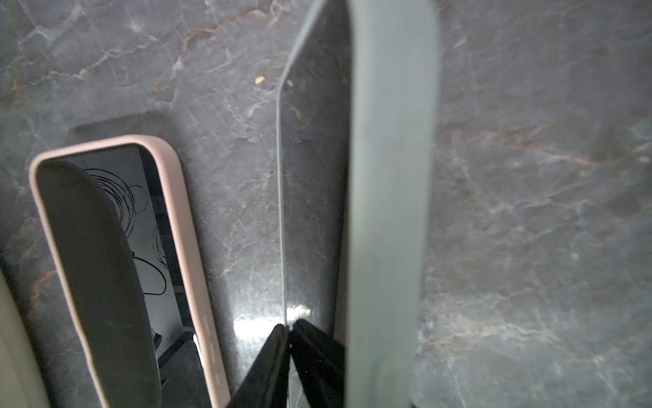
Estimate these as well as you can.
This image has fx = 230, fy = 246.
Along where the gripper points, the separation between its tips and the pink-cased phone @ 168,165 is 1.2 inches.
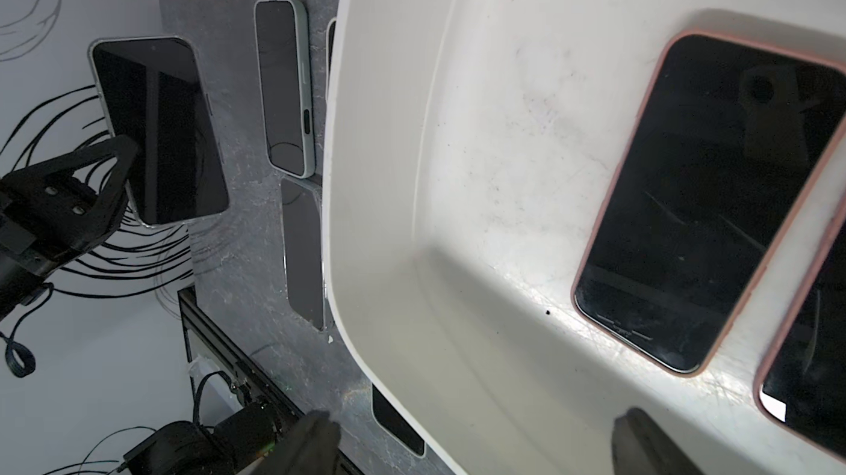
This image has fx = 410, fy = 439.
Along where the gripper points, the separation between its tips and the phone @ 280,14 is 12.9 inches.
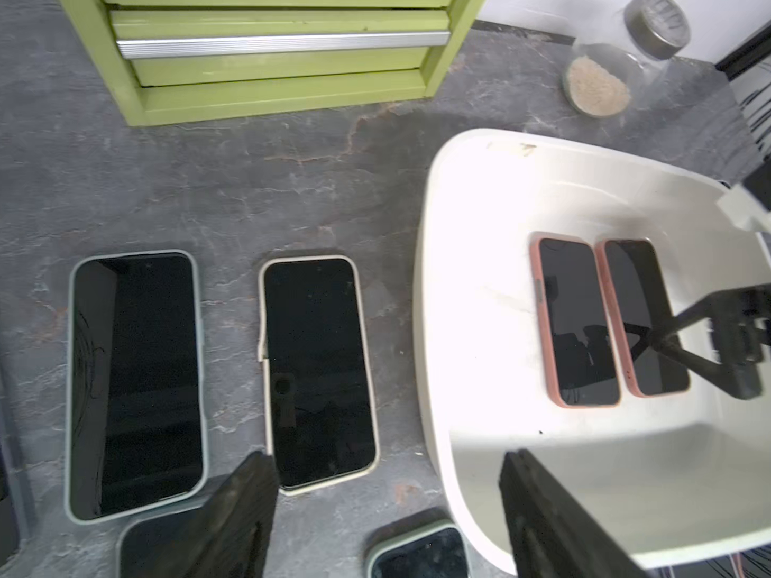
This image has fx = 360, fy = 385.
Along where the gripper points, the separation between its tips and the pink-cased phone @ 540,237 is 10.4 inches.
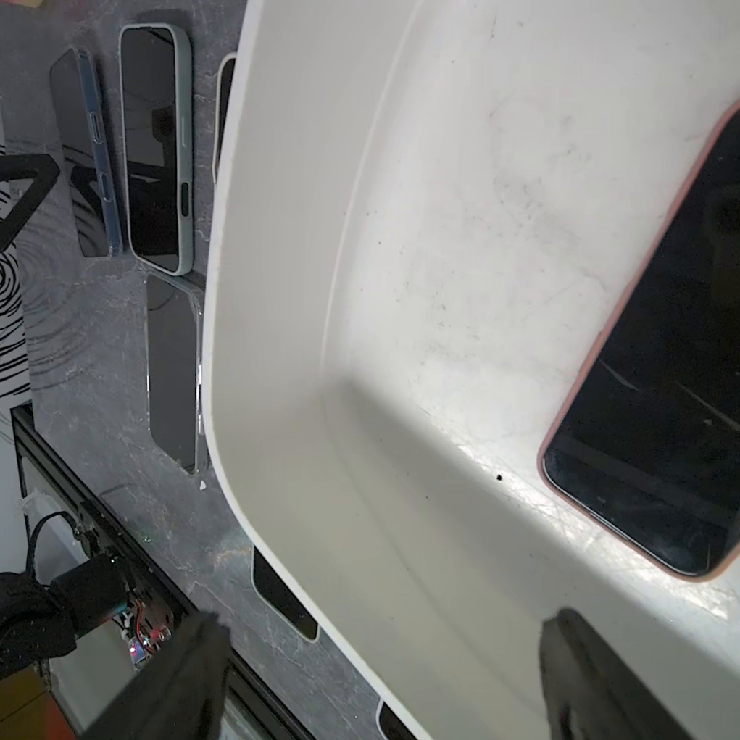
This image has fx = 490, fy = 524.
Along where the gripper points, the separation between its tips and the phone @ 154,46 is 12.0 inches.
